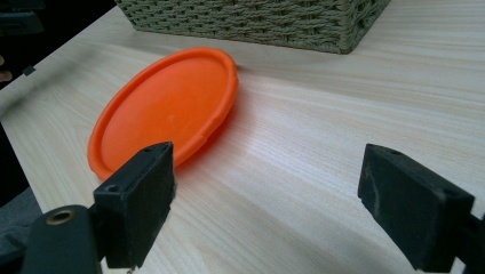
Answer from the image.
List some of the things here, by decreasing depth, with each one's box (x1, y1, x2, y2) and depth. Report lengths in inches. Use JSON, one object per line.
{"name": "orange plastic plate", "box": [88, 48, 238, 182], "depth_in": 9.3}
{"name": "green woven basket", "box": [116, 0, 390, 54], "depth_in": 7.4}

